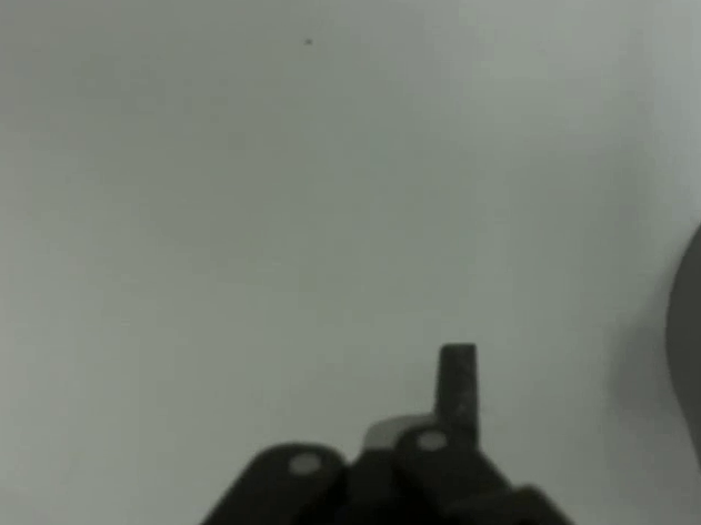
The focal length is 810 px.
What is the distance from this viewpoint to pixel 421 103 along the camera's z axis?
0.575 ft

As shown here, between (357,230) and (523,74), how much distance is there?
51 mm

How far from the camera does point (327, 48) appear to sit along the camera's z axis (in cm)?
17.5

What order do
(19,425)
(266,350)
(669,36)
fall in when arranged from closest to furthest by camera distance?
(669,36) → (266,350) → (19,425)

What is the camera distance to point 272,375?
207mm

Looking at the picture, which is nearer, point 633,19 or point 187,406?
point 633,19

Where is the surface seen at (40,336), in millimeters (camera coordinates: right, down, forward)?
(-76, 19, 215)

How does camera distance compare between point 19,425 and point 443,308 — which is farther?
point 19,425

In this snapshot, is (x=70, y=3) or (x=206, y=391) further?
(x=206, y=391)

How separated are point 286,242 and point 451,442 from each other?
83 mm

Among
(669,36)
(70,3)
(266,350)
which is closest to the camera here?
(669,36)

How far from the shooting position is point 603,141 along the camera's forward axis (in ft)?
0.558

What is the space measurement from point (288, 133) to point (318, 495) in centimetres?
9.5

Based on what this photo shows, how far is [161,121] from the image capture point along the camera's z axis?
0.188m

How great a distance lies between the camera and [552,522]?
9.3 centimetres

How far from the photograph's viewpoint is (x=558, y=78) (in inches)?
6.60

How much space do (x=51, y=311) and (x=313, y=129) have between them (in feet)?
0.270

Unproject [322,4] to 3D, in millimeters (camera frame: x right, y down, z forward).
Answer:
(-5, -53, 172)

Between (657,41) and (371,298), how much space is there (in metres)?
0.085

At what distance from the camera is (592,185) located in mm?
174

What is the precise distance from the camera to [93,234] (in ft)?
0.662

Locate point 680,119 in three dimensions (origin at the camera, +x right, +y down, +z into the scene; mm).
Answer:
(69, -30, 165)

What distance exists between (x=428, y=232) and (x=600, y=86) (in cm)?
5.0
